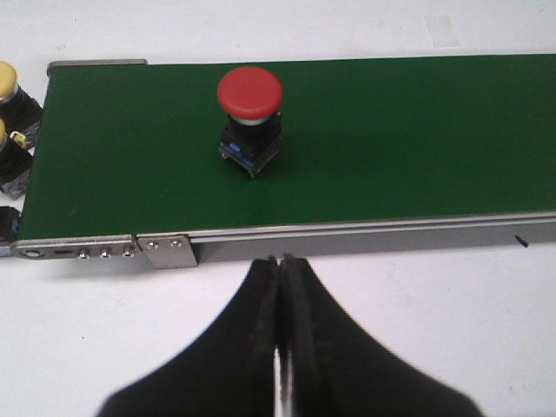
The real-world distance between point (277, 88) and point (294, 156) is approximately 7.4 cm.
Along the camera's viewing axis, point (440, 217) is 30.3 cm out.
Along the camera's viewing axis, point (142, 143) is 31.7 cm out.
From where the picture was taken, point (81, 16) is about 46.5 cm away.
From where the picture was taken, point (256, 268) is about 11.3 cm away.
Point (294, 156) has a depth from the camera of 31.9 cm.
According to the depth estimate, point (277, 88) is 25.5 cm from the camera.
